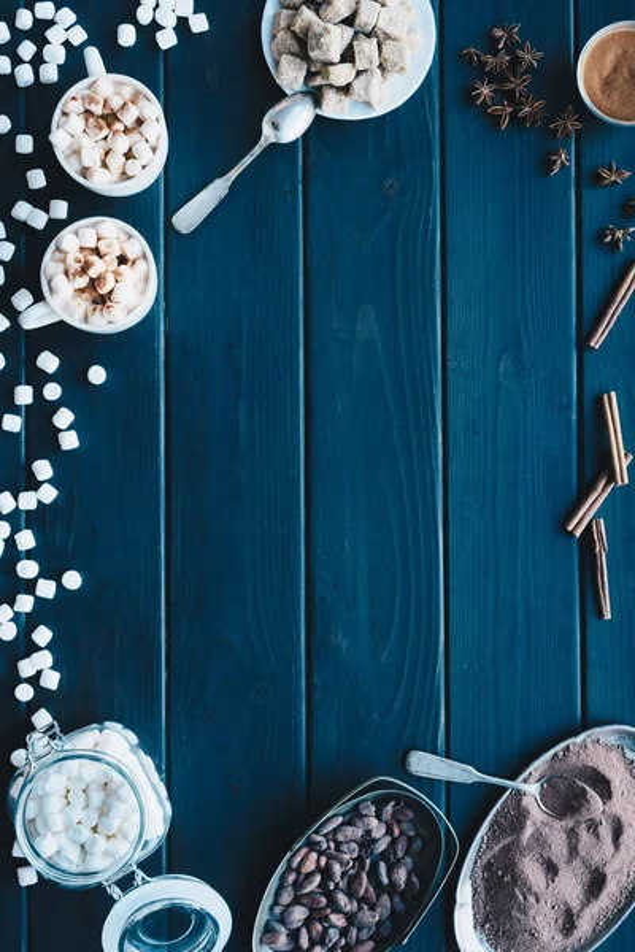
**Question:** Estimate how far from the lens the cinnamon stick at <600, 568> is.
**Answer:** 1.29 m.

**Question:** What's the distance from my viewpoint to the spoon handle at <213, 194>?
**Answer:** 1.26 m.

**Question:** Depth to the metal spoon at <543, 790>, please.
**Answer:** 1.28 m.

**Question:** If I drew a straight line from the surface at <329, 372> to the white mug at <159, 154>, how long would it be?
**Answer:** 0.21 m.

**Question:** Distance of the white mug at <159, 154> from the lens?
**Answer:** 1.24 m.

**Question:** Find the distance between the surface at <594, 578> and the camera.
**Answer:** 1.29 m.

